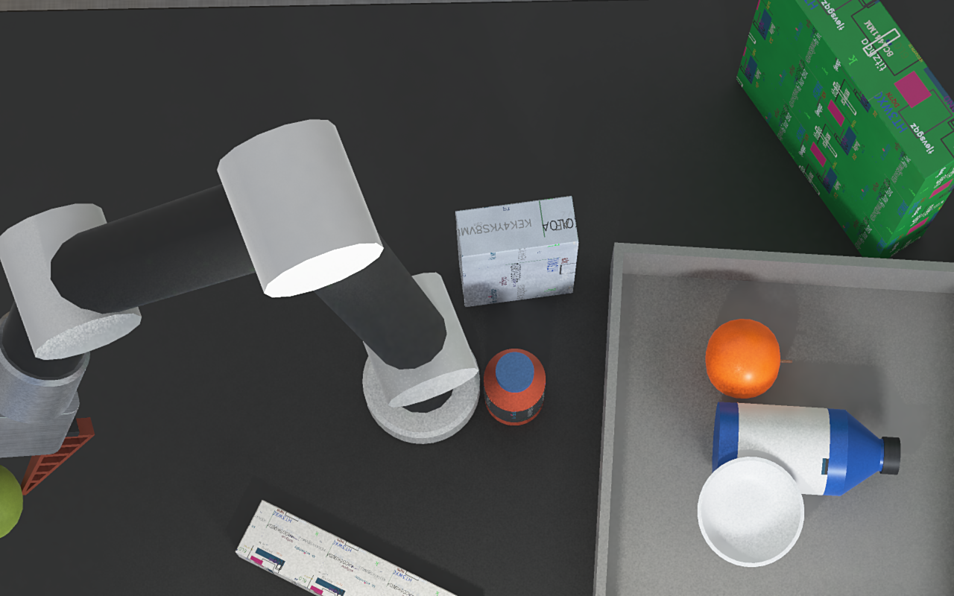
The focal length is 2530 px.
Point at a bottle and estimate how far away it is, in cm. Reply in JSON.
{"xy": [514, 387], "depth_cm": 197.1}
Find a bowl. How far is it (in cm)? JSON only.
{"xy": [750, 512], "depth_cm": 199.7}
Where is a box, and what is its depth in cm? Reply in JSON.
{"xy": [517, 250], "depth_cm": 193.0}
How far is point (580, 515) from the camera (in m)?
2.05
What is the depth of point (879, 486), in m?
2.05
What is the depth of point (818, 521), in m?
2.05
